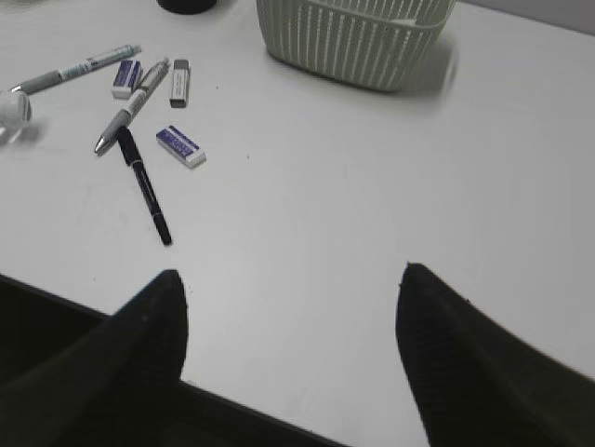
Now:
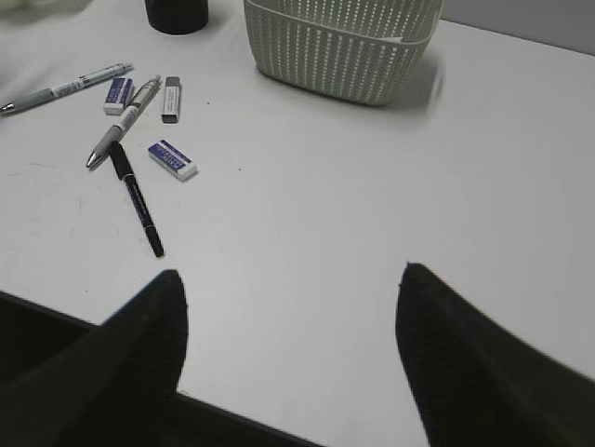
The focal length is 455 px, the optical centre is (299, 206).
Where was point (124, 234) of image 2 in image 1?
[132, 221]
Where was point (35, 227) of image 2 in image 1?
[44, 213]
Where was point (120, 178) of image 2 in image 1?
[128, 164]
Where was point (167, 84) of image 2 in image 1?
[176, 67]
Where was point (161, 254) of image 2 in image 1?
[169, 242]
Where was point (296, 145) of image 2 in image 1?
[305, 132]
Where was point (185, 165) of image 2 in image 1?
[193, 151]
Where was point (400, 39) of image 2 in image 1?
[414, 22]
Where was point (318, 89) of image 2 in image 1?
[329, 74]
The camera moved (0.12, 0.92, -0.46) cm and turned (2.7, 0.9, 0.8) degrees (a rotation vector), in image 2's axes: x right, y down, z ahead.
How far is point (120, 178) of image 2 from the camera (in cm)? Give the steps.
In image 1: (128, 164)
Lens distortion: small
With the camera's turn undone = (128, 164) rotated by (-2.7, -0.9, -0.8) degrees = (120, 188)
Disparity in y = 188 − 178 = 10 px
Pixels from centre = 188 − 206 = -18 px
Depth = (focal length × move down − pixels from centre × move ahead) ÷ disparity = (455 × 0.92 − (-18) × (-0.46)) ÷ 10 = (418.6 − 8.28) ÷ 10 = 410.32 ÷ 10 = 41.0 cm
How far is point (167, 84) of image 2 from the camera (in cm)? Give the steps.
In image 1: (176, 67)
Lens distortion: small
With the camera's turn undone = (176, 67) rotated by (-2.7, -0.9, -0.8) degrees = (168, 91)
Disparity in y = 91 − 84 = 7 px, too small to triangulate
Depth by eye ≈ 49.5 cm
